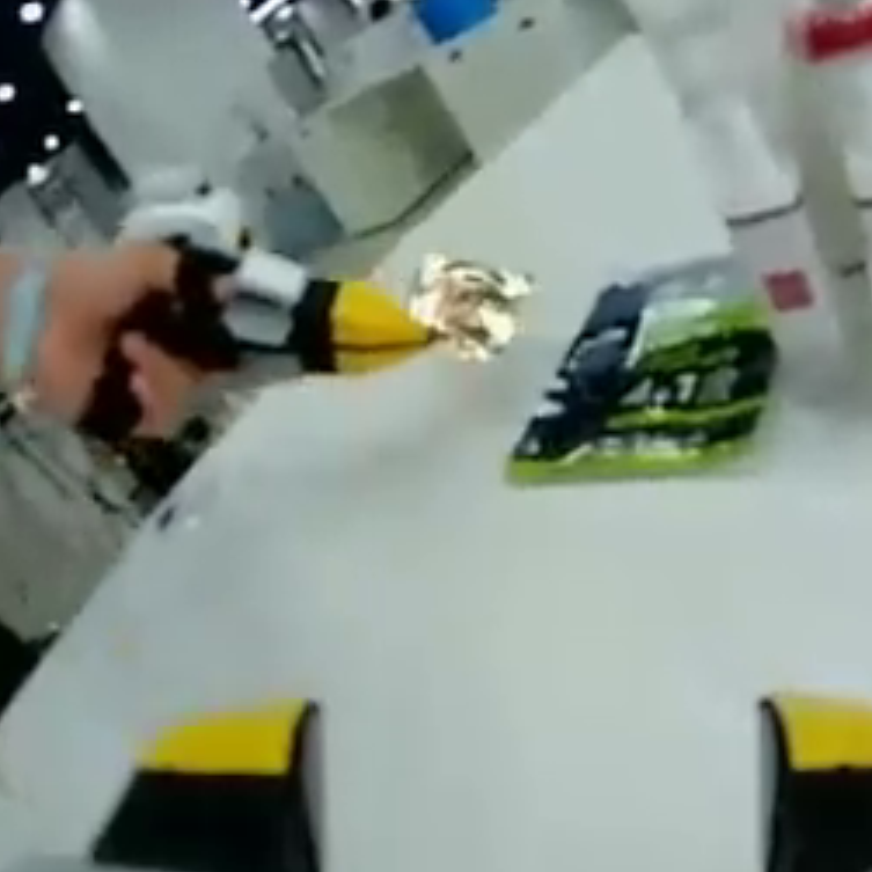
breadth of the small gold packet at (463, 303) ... 0.056 m.
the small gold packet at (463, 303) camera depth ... 0.360 m.
